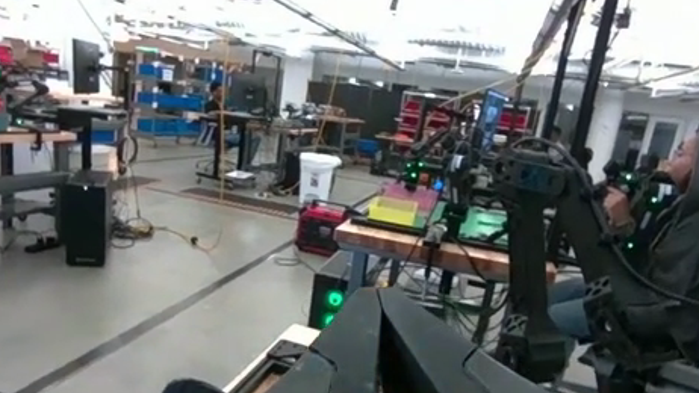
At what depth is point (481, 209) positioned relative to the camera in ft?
7.206

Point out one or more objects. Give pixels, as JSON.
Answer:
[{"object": "seated person", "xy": [695, 238]}]

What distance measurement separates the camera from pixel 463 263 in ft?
5.556

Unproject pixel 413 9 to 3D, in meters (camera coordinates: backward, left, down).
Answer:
(-5.188, -0.657, -1.919)

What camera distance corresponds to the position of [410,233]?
72.64 inches

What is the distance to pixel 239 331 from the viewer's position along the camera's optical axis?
8.843ft

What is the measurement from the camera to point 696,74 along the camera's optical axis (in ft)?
15.339

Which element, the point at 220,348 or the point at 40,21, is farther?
the point at 40,21

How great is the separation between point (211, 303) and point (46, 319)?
90.4 cm

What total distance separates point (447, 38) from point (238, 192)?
113.15 inches

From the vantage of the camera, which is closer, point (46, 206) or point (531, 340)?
point (531, 340)

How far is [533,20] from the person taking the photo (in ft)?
16.380

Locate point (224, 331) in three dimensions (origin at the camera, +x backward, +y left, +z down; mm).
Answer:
(-2672, 698, 756)

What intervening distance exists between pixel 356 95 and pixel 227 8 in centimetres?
170.9

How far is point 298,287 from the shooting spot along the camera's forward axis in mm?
3411

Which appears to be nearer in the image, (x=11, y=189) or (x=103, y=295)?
(x=103, y=295)

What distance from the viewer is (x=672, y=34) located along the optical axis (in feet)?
15.182

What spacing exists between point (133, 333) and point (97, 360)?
292mm
